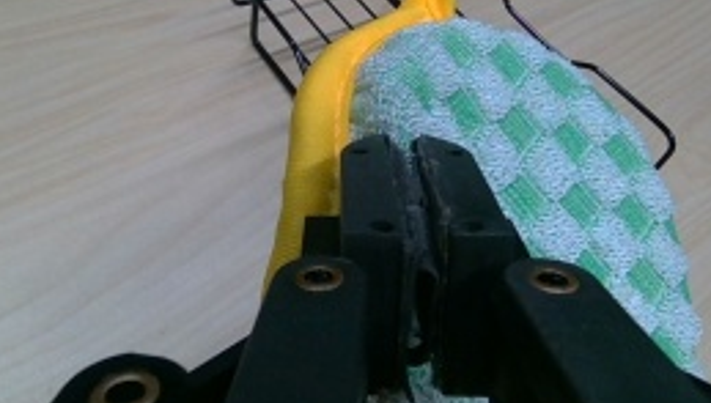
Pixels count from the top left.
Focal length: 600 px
Measure how far the pot holder at 539,141 and point 684,196 are from each other. Report lengths in m.
Answer:
distance from the pot holder at 539,141 to point 684,196 is roughly 0.256 m
Which is farther away in this picture, point 684,196 or the pot holder at 539,141?
Answer:
As for point 684,196 and the pot holder at 539,141, the farther away is point 684,196.
How far off is point 586,12 from whoever took this picture? Report lengths in m.
Answer:
From the viewpoint of this photo, point 586,12 is 0.425 m away.
In this picture, how far from the camera is point 97,338? Report lengths in m.
Answer:
Point 97,338 has a depth from the camera of 0.244 m.
Distance between point 135,15 and point 242,297 please
Report lengths in m.
Answer:
Between point 135,15 and point 242,297, the distance is 0.186 m.
